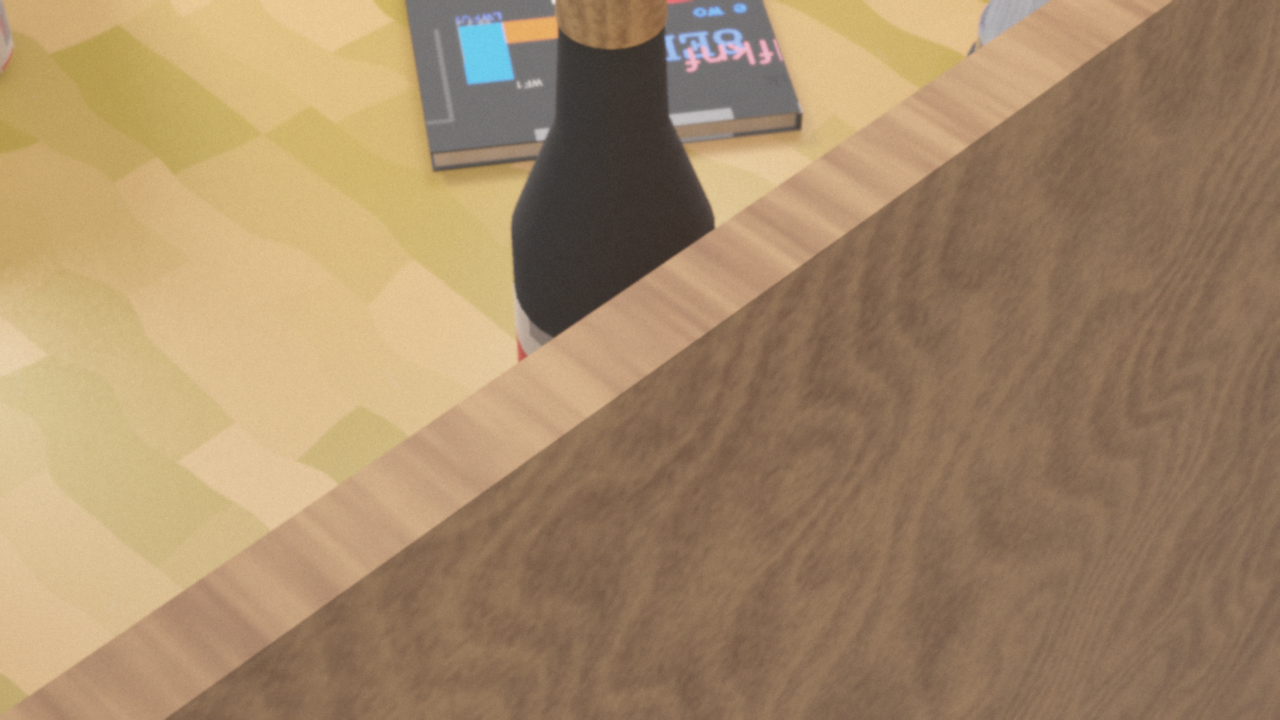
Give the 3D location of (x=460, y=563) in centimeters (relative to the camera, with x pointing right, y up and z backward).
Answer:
(-3.4, -3.9, -40.2)

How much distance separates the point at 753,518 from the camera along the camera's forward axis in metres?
0.485

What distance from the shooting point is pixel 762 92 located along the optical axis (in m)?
0.865

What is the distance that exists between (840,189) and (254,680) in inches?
6.48

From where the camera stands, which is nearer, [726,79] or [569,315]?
[569,315]

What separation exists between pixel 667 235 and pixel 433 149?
0.261m

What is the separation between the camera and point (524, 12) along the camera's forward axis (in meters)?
0.901

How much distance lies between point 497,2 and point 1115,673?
14.88 inches

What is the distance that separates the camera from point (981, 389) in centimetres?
54.2

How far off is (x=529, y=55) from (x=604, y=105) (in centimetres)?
31.8

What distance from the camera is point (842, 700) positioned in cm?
58.9

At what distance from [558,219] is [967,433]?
0.430ft

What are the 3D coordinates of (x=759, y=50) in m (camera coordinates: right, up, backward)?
(0.050, 0.129, -0.884)

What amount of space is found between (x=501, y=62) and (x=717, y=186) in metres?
0.110

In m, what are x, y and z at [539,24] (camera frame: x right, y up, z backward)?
(-0.042, 0.141, -0.895)

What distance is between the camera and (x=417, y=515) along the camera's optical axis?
390 millimetres

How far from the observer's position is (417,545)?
0.388 m

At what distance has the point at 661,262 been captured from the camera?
60.1 centimetres

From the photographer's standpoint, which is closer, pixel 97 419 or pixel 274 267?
pixel 97 419

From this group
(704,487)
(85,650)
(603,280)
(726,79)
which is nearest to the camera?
(704,487)

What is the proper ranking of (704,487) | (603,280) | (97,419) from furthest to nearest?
(97,419), (603,280), (704,487)

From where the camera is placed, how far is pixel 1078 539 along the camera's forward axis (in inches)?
26.13

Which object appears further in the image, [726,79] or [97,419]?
[726,79]
